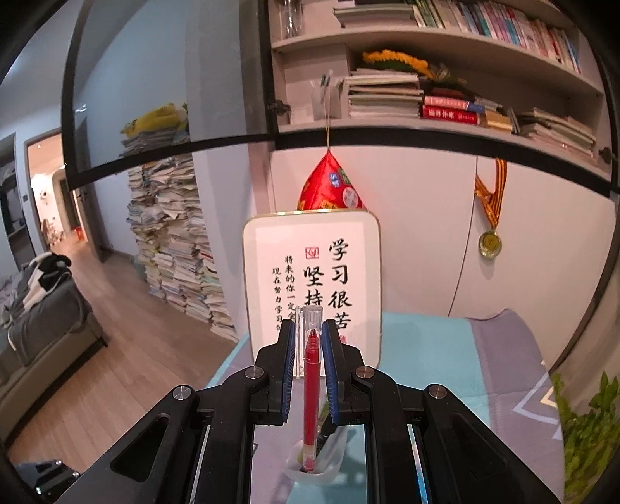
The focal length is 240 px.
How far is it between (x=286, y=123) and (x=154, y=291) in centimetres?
144.9

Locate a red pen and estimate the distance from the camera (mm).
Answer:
(310, 399), 124 mm

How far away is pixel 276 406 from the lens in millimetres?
67

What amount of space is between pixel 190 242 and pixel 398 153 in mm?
897

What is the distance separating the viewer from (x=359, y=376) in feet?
0.25

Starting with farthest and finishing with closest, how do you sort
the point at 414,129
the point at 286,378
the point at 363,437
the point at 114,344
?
the point at 114,344
the point at 414,129
the point at 363,437
the point at 286,378

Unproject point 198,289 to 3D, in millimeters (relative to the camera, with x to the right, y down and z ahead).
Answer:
(-552, 124, 1104)

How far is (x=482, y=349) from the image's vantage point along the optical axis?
0.32 metres

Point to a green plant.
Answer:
(585, 419)

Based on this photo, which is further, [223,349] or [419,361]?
[223,349]

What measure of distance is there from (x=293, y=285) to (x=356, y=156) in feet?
1.16

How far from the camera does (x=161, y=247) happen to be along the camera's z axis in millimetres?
1176

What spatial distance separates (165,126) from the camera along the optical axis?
3.107 ft

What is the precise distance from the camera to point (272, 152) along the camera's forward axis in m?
0.59

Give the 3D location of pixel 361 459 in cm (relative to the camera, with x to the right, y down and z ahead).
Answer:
(6.5, 23.5, 21.3)

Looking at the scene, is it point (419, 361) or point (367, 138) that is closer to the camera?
point (419, 361)

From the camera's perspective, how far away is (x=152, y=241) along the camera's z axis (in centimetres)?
116.8

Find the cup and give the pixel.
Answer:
(315,463)

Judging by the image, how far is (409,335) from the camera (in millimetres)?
389

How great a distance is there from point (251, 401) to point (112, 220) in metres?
3.00
